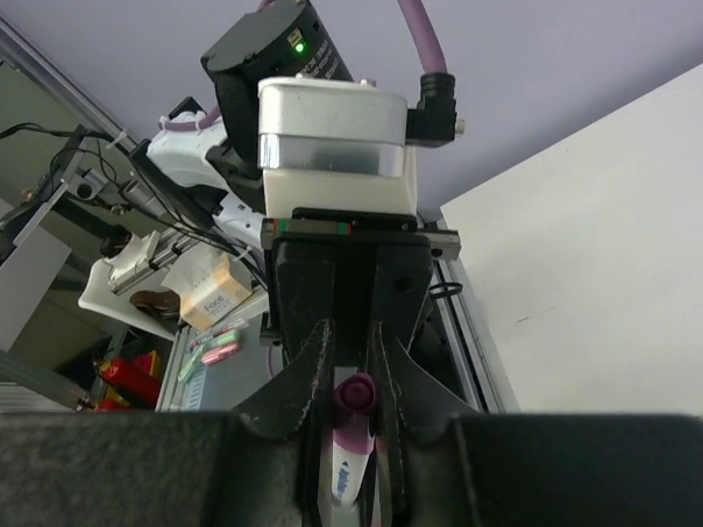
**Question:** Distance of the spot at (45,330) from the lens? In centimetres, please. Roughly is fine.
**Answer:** about 254 cm

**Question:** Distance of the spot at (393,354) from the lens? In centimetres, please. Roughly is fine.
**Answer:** about 11 cm

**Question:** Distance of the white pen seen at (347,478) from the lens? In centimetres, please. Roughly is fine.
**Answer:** about 16 cm

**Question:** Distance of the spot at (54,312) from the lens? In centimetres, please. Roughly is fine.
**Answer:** about 263 cm

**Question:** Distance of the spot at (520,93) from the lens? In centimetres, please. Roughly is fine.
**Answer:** about 69 cm

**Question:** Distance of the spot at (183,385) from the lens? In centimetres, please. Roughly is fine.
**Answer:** about 86 cm

